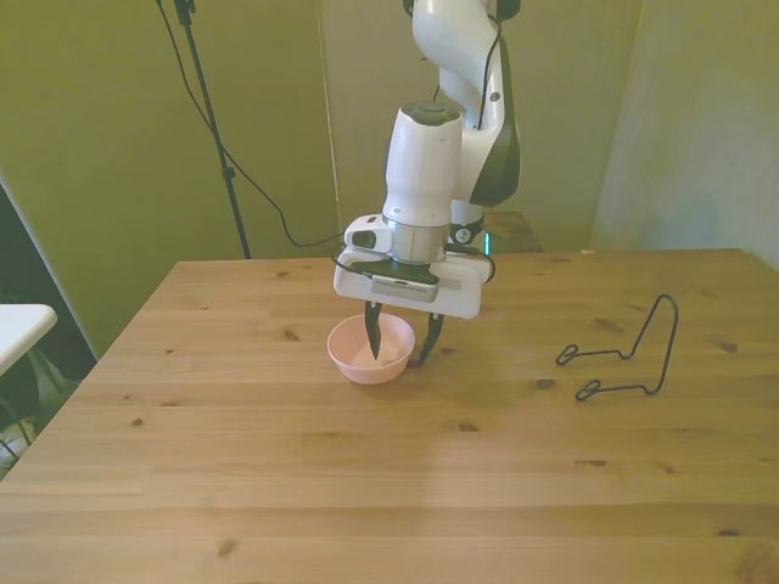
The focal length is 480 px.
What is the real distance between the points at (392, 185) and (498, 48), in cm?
27.7
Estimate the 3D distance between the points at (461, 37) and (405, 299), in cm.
37.1
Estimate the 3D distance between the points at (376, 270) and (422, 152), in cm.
17.1
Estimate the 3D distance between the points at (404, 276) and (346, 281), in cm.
8.0
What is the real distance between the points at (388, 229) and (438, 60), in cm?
30.4
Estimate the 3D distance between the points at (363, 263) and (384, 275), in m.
0.03
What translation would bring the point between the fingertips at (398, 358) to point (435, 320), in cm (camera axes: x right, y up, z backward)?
4.8, 5.8, 5.1
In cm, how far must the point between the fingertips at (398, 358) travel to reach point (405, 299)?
10.7
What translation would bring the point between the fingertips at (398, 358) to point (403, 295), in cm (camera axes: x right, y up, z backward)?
0.5, 9.3, 6.5
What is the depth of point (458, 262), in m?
0.61
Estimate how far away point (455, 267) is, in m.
0.61
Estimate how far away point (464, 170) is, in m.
0.62
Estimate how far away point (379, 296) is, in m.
0.65
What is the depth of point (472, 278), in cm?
60.8
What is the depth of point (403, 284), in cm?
63.2
